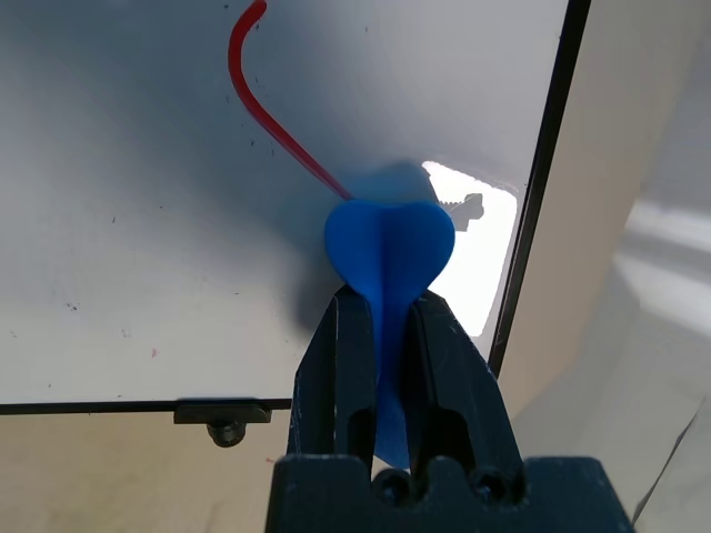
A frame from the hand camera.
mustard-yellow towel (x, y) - no mustard-yellow towel in view
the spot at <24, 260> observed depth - 13.0 cm
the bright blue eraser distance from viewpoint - 11.1 cm
